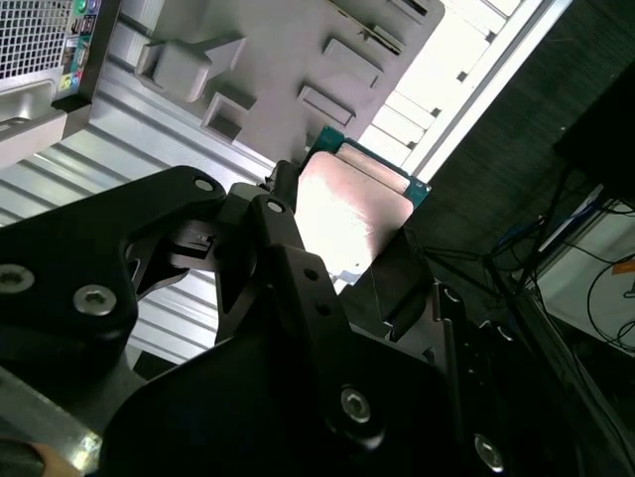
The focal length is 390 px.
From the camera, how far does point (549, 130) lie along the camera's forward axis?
1.207 metres

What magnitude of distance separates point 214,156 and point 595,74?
1.207 metres

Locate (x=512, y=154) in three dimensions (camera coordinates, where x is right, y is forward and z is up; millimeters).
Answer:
(628, 1251, 259)

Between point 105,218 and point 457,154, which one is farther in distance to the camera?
point 457,154

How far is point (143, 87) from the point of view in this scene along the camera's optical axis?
39.3 cm

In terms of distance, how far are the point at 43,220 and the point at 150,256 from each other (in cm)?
2.5

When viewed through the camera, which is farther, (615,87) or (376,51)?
(615,87)

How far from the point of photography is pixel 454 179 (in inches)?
51.24

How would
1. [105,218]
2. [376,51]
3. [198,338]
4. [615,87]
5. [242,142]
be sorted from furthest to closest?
[615,87] → [198,338] → [242,142] → [376,51] → [105,218]

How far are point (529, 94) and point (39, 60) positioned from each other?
123.3cm

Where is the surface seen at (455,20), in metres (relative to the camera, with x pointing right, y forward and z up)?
(0.125, 0.349, 0.192)

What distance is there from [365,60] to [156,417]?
35.7 cm

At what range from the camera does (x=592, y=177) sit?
1160mm

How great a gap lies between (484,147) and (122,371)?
52.81 inches

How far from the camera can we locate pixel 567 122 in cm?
119.2

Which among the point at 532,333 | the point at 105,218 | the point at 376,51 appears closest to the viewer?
the point at 105,218

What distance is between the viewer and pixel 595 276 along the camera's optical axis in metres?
1.311

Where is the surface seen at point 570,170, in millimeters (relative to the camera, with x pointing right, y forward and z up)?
(810, 1243, 207)

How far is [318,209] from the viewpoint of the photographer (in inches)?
5.80

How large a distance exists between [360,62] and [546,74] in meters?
1.036

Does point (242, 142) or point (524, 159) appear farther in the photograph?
point (524, 159)

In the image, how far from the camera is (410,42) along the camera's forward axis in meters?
0.354

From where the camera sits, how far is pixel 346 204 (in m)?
0.146
